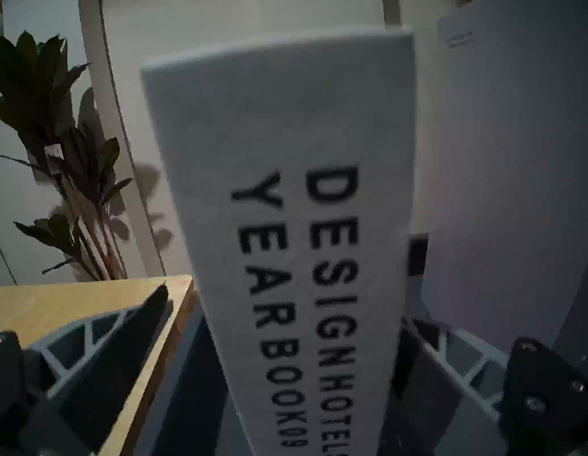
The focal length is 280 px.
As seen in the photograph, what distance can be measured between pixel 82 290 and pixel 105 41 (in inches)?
52.62

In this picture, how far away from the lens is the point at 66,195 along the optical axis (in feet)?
3.666

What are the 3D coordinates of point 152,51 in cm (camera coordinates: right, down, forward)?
(-67.5, -86.0, 118.4)

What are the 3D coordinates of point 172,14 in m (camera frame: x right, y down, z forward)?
(-0.555, -1.011, 1.122)

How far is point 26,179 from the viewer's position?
1.352m

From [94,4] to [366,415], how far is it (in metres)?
1.745

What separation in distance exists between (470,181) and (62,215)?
1318 mm

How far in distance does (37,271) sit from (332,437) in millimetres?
2401

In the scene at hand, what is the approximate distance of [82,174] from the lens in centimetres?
112.1

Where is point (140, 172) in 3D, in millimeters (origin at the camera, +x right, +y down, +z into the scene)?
(-840, -308, 1417)

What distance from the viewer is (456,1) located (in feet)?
3.833

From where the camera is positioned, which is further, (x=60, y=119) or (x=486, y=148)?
(x=60, y=119)

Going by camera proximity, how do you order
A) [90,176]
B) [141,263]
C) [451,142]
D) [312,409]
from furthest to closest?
[141,263] > [90,176] > [451,142] > [312,409]

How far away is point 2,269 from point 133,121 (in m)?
1.577

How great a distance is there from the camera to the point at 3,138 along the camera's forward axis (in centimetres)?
123.7

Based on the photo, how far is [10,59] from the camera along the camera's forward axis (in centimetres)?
69.6

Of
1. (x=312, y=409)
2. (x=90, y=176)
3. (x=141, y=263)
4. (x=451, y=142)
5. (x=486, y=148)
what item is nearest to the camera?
(x=312, y=409)

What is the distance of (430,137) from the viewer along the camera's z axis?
1.435 m

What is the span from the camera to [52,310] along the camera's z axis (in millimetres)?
425

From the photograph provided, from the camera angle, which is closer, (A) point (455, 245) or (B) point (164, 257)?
(A) point (455, 245)

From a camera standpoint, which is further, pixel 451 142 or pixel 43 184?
pixel 43 184

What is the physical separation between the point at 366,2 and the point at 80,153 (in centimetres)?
139.7

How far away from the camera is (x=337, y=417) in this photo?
0.273ft
